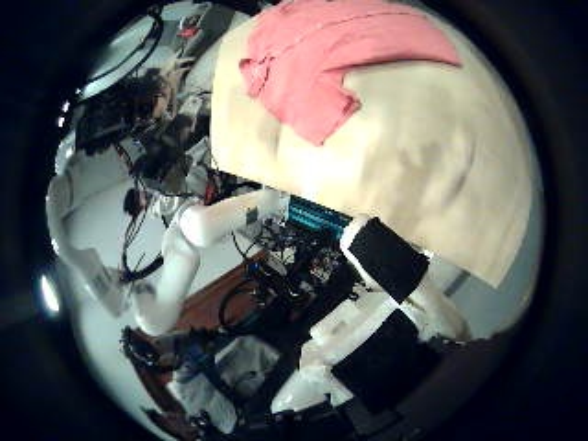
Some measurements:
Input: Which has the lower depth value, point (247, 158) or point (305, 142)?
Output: point (305, 142)
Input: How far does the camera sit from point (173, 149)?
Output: approx. 14.0 cm
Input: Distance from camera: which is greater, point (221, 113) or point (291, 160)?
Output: point (221, 113)
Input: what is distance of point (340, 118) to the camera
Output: approx. 24.5 cm
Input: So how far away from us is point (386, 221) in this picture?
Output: approx. 26.6 cm
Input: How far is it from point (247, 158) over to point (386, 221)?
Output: approx. 47.6 cm
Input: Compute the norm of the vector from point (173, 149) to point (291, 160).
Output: approx. 28.4 cm
